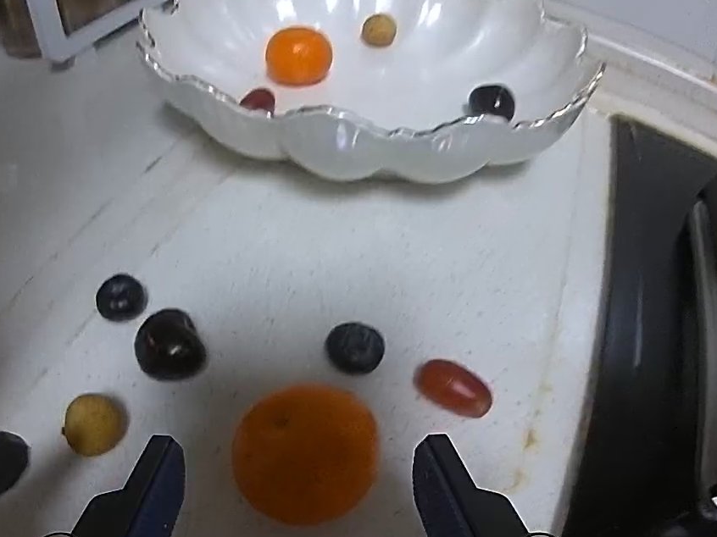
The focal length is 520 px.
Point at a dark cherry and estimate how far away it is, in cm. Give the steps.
Position in the image: (169, 345)
Edges: (152, 314), (183, 379)
Span in pixels = √((183 - 152)² + (379 - 314)²) = 72 px
Physical span ≈ 2.8 cm
Distance = focal length · physical span / span in pixels = 520 · 2.8 / 72 = 20.2 cm
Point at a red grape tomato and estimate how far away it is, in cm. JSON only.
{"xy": [453, 388], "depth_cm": 18.4}
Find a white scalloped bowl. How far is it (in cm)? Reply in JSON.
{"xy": [536, 145], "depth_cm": 23.1}
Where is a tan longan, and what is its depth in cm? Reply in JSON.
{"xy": [93, 423], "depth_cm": 17.1}
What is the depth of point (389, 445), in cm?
18.3
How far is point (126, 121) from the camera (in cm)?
33.1
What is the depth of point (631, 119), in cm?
32.2
